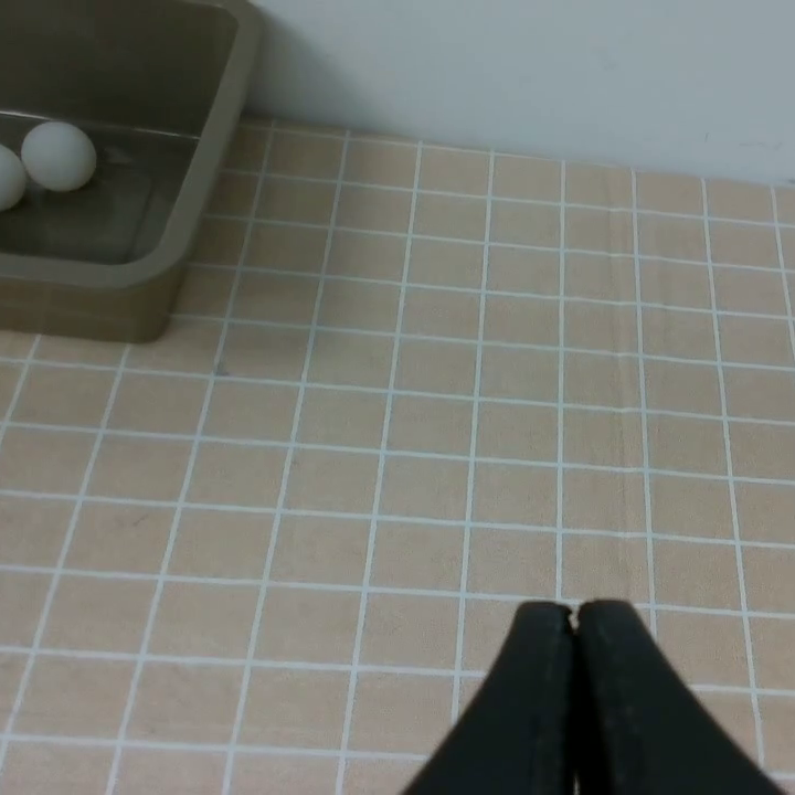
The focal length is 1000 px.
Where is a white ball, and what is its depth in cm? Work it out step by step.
Location: (60, 156)
Opposite edges: (35, 180), (82, 133)
Size in pixels = √((82 - 35)² + (180 - 133)²) = 66 px
Physical size ≈ 3.9 cm
Distance = focal length · physical size / size in pixels = 1000 · 3.9 / 66 = 59.1 cm
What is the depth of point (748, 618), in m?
0.51
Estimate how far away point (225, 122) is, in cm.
53.1
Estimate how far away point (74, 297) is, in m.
0.50
